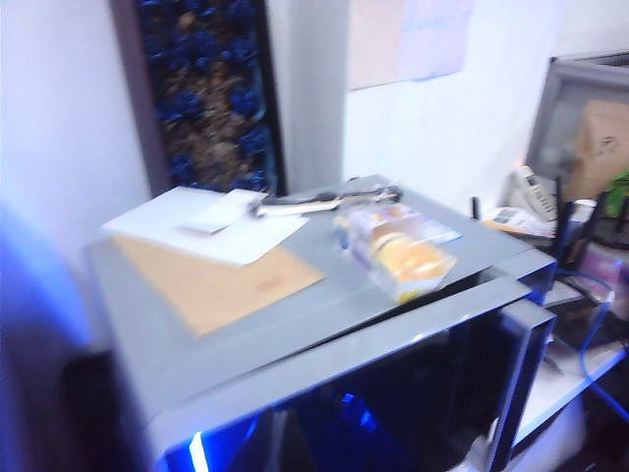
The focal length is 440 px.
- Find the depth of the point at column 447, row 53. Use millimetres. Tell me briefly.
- It's 862 mm away.
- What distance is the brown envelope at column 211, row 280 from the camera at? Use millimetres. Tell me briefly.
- Depth: 455 mm.
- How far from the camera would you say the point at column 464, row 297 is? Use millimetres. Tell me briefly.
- 444 mm.
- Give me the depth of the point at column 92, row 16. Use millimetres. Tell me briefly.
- Roughly 681 mm from the viewpoint.
